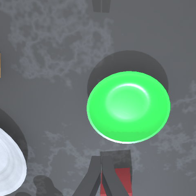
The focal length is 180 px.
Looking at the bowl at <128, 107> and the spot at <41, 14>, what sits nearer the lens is the spot at <41, 14>.
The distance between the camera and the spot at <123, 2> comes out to 0.19 meters.
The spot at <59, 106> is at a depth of 0.25 meters.
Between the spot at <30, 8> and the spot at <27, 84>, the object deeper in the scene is the spot at <27, 84>.
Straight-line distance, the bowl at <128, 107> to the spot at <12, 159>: 0.20 meters.
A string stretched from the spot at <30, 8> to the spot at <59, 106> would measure 0.12 meters.
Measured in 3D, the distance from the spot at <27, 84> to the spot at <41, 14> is 0.09 meters.
